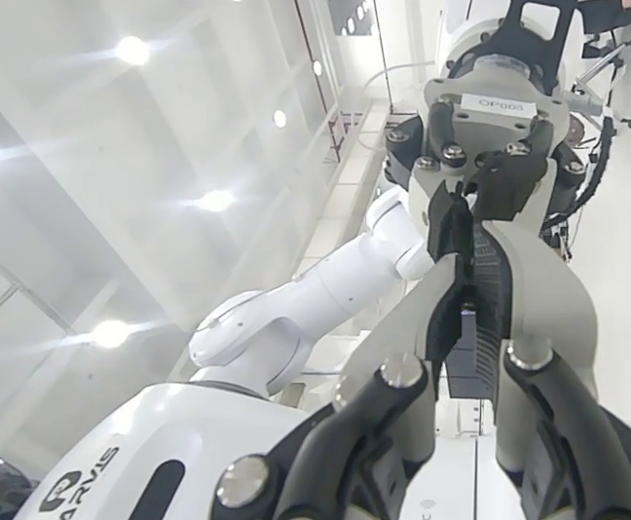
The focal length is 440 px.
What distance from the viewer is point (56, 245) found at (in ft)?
17.420

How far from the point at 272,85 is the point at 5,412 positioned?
15.889 ft

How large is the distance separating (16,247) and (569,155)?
5525 mm

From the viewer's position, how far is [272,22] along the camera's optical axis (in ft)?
22.670

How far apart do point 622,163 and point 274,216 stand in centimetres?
537.8

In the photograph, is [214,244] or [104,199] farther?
[214,244]

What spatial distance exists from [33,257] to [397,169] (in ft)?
18.214

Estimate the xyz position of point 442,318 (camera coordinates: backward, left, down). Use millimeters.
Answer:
(-99, -30, 14)

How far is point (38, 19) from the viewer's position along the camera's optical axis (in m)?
4.809

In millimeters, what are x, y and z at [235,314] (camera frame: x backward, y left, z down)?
(-622, 90, 68)

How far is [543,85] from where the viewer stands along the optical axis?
210 millimetres

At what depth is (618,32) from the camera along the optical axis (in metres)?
2.270

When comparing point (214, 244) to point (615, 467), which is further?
point (214, 244)

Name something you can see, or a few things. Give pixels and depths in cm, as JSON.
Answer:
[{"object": "black strip", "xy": [465, 367], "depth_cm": 11.5}]

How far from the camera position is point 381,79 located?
7.594 m

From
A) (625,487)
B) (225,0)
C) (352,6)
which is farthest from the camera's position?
(352,6)

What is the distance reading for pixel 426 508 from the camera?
359mm

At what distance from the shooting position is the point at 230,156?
647.9 cm
